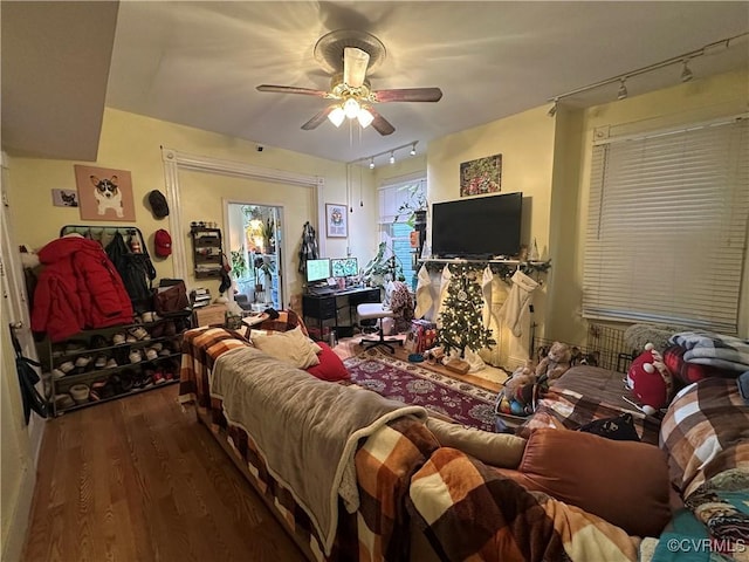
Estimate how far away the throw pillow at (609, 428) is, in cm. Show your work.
Edge pixels: (578, 428), (637, 432)
True size across the view ≈ 24.5 cm
Size in the image = √((637 - 578)² + (432 - 428)²) = 59 px
Focal length ≈ 310 px
Depth = focal length · true size / size in the image = 310 · 24.5 / 59 = 128.7 cm
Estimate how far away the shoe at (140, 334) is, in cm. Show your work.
Edge pixels: (128, 334), (149, 334)
True size across the view ≈ 19.7 cm
Size in the image = 149 - 128 = 21 px
Depth = focal length · true size / size in the image = 310 · 19.7 / 21 = 290.8 cm
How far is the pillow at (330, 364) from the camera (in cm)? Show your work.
Edge pixels: (309, 366), (346, 380)
True size across the view ≈ 30.7 cm
Size in the image = √((346 - 309)² + (380 - 366)²) = 40 px
Depth = focal length · true size / size in the image = 310 · 30.7 / 40 = 237.9 cm
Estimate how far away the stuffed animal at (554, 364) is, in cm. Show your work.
Edge pixels: (566, 343), (539, 381)
True size across the view ≈ 37.1 cm
Size in the image = √((566 - 539)² + (381 - 343)²) = 47 px
Depth = focal length · true size / size in the image = 310 · 37.1 / 47 = 244.7 cm
